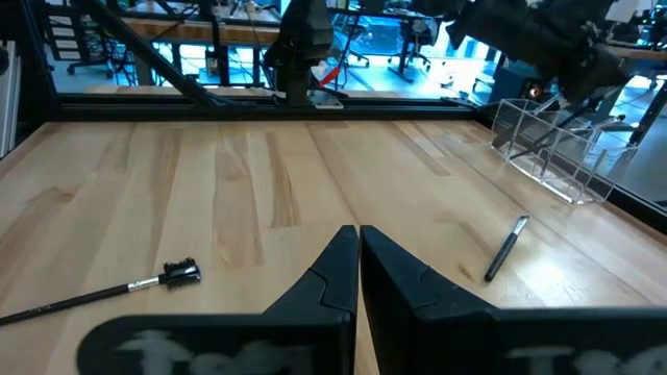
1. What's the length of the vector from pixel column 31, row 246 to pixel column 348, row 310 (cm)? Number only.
33
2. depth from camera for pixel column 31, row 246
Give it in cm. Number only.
27
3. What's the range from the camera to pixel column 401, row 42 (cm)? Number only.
464
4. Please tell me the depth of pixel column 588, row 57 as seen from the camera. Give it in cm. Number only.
34
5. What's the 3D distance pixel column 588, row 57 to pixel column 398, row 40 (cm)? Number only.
470
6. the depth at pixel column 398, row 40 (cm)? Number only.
461
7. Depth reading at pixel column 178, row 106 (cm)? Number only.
52
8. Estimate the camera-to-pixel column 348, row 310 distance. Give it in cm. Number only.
6
